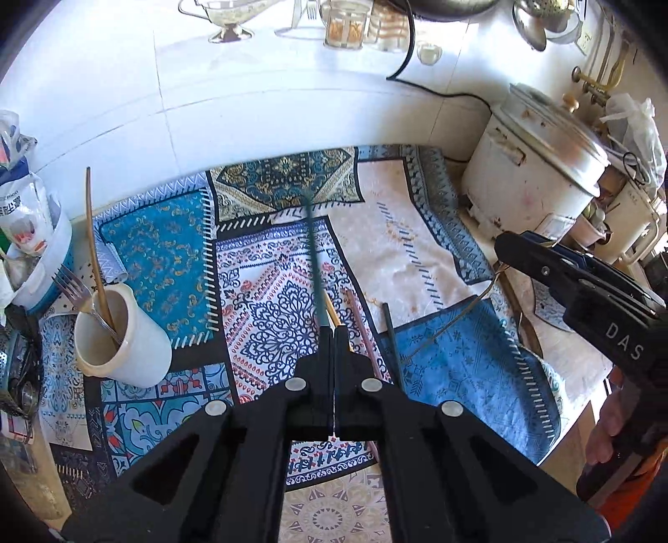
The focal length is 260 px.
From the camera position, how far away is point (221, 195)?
371 millimetres

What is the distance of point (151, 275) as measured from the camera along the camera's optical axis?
0.29 m

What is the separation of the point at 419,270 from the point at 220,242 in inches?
11.14

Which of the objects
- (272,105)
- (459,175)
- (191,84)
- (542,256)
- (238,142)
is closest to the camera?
(542,256)

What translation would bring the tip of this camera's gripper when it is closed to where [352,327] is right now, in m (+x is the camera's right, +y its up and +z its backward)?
(0.021, -0.032, -0.158)

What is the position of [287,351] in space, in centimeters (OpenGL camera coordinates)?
(-5.2, -8.9, -26.6)

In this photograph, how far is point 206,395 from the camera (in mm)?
223

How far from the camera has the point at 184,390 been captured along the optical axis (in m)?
0.22

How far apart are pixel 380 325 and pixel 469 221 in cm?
28.7

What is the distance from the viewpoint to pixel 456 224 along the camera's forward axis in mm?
421

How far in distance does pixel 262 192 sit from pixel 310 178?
0.268ft

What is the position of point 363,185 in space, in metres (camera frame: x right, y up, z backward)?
(0.051, 0.145, -0.429)

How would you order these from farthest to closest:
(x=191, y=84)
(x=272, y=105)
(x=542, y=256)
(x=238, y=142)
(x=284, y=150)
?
(x=284, y=150), (x=238, y=142), (x=272, y=105), (x=191, y=84), (x=542, y=256)

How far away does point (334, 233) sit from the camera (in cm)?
36.8

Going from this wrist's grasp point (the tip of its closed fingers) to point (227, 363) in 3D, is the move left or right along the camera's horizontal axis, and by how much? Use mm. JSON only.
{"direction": "left", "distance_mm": 116}

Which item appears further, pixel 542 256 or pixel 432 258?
pixel 432 258

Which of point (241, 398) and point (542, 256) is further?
point (241, 398)

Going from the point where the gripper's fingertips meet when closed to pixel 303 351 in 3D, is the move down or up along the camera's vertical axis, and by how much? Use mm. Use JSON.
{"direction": "down", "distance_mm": 55}

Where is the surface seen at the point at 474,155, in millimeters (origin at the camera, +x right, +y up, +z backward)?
(265, 216, -401)

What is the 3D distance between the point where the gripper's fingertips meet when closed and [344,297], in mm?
177

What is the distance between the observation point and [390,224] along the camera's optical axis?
1.239 feet

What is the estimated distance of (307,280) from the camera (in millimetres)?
320

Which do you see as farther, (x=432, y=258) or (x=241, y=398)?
(x=432, y=258)

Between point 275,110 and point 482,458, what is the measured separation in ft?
1.28

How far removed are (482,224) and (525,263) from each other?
34.8cm

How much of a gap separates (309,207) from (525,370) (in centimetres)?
39.9

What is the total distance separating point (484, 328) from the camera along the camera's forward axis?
304mm
